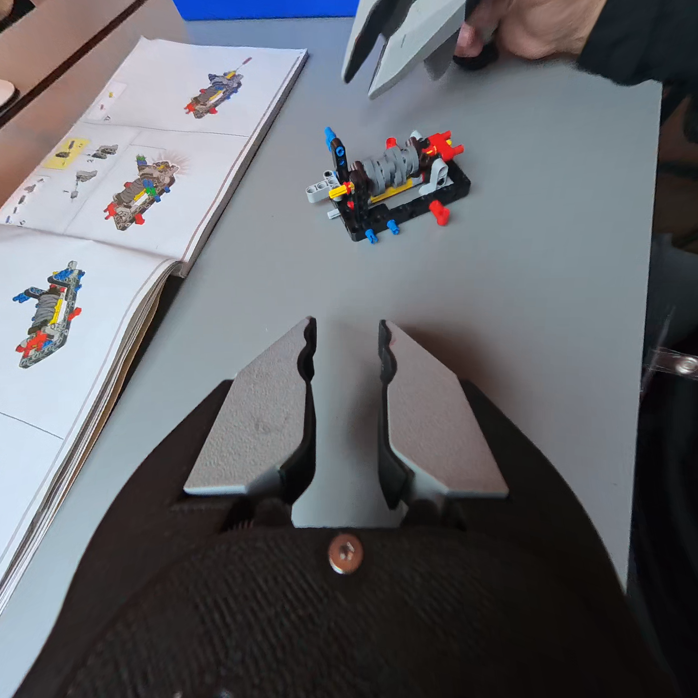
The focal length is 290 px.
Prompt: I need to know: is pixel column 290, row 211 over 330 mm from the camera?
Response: no

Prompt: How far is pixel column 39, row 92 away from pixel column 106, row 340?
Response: approx. 366 mm

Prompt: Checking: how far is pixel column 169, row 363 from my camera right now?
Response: approx. 182 mm

